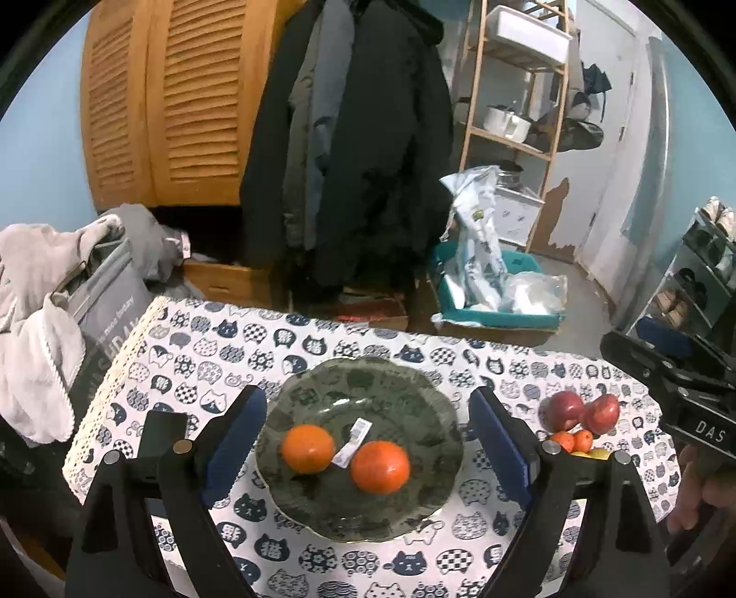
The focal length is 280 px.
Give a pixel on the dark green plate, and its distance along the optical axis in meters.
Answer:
(368,382), 0.406 meters

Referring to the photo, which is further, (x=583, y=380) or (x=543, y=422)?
(x=583, y=380)

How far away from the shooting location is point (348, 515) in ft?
0.871

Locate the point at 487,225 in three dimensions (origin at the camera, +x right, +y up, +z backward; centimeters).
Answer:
(31.9, 22.2, -66.8)

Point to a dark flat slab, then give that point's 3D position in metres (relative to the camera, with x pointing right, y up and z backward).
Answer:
[159, 435], at (-0.282, -0.170, -0.281)

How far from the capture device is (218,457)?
69 millimetres

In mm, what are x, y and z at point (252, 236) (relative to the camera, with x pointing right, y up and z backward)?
(-266, 174, -608)

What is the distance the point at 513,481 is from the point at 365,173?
0.515 meters

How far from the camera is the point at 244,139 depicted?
526 mm

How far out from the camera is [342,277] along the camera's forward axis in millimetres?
631

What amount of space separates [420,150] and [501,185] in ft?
1.380

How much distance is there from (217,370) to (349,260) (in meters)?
0.360

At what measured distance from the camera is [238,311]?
0.450 metres

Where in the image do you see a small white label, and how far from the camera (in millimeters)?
[356, 439], 342 millimeters

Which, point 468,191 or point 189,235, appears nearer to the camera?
point 468,191

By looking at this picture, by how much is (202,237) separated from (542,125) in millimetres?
1226

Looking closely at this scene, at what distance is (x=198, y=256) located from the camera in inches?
32.17

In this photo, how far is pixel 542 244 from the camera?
1.619 m

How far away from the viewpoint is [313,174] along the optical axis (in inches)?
19.96

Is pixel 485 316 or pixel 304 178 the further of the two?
pixel 485 316
